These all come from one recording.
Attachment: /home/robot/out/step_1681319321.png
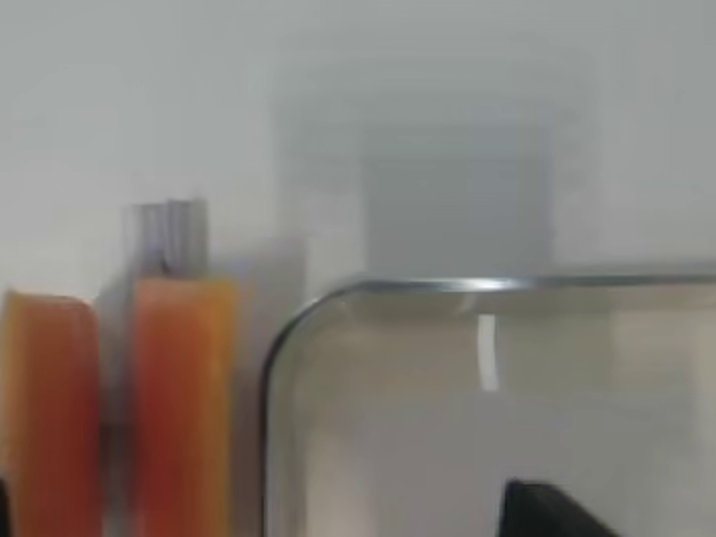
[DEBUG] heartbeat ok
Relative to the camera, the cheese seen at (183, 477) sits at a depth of 195 millimeters.
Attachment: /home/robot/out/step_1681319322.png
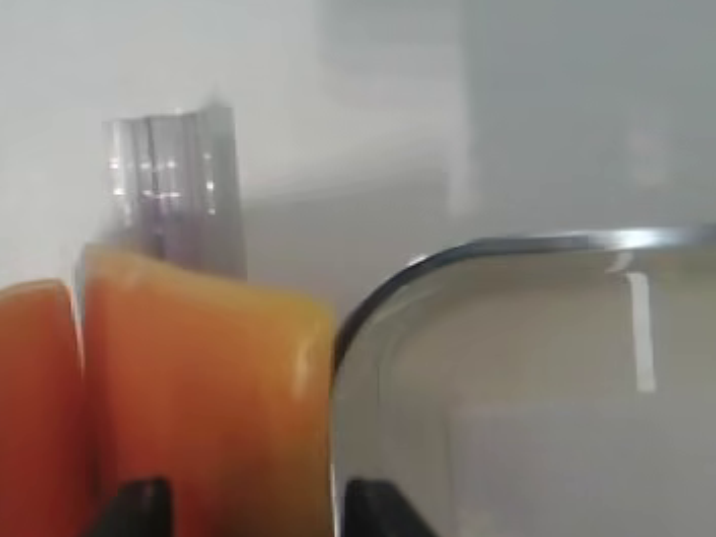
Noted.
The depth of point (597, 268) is 180 millimeters.
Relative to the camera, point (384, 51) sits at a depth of 175 millimeters.
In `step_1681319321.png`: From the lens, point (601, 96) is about 284 millimeters away.
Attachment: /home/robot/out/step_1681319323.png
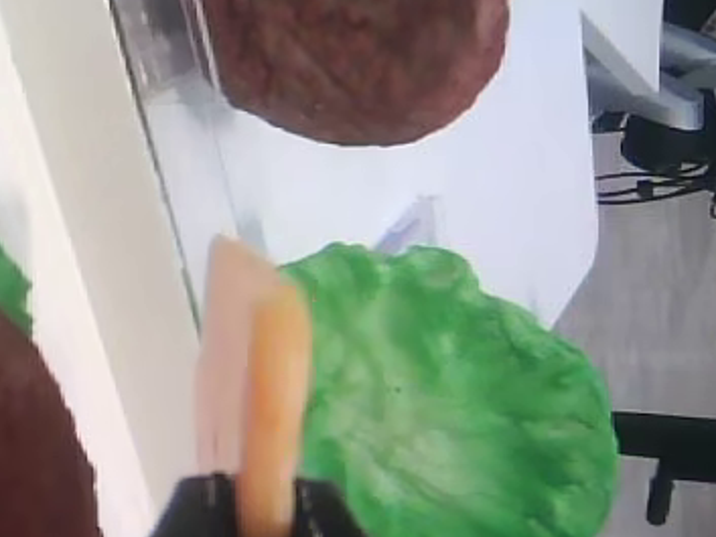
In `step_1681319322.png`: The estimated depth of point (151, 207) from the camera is 180 millimeters.
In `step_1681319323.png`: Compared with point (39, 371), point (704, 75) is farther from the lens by 990 millimeters.
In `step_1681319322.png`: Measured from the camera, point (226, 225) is 181 millimeters away.
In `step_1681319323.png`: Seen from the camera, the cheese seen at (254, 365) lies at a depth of 109 millimeters.
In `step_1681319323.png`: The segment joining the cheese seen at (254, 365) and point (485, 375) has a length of 176 millimeters.
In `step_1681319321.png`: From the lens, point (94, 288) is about 270 millimeters away.
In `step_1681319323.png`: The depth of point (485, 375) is 278 millimeters.
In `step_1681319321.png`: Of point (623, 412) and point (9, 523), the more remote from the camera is point (623, 412).
